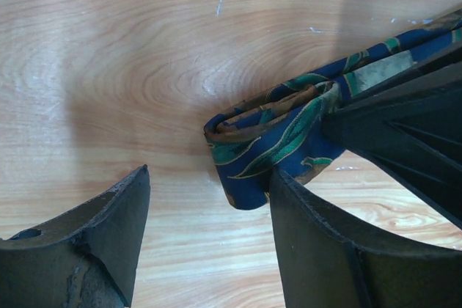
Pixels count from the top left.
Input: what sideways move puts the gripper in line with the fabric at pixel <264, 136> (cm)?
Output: Should be 2.4 centimetres to the right.
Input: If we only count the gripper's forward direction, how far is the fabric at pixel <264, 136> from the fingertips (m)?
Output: Roughly 0.007 metres ahead of the tips.
